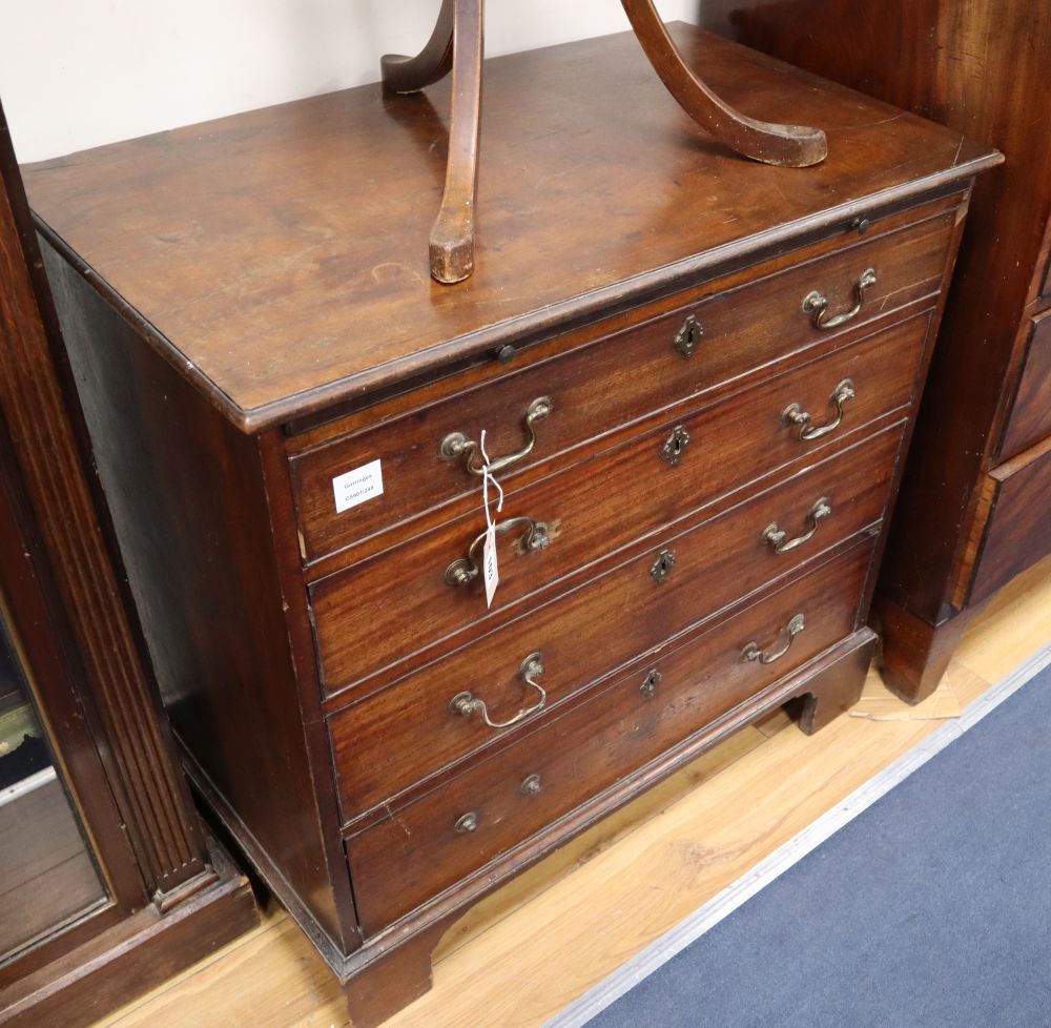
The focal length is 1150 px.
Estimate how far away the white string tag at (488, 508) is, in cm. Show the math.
Edges: (485, 430), (490, 608)
Actual size ≈ 17.0 cm
Size in pixels = √((490 - 485)² + (608 - 430)²) = 178 px
Distance = focal length · actual size / size in pixels = 1150 · 17.0 / 178 = 109.8 cm
